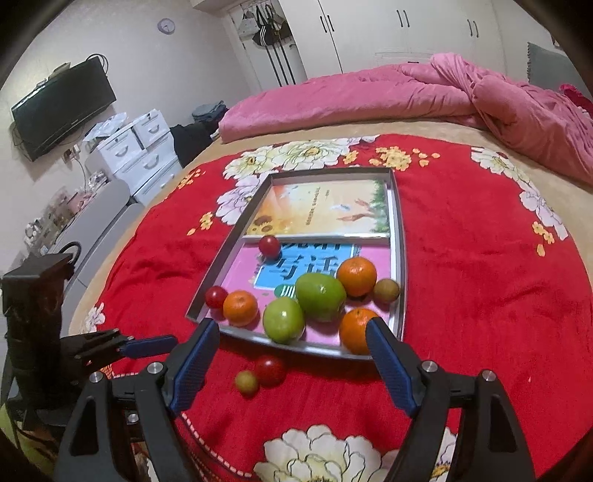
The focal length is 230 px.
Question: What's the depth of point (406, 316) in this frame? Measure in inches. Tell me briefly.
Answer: About 7.8 inches from the camera.

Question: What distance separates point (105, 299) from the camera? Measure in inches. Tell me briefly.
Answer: Roughly 12.8 inches.

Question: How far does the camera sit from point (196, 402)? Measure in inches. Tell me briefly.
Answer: 7.7 inches from the camera.

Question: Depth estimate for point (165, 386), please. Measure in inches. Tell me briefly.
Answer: 2.5 inches, roughly.

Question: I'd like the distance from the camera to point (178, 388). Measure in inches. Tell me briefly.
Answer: I'd say 2.5 inches.

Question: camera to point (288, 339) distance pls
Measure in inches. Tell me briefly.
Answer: 7.7 inches.

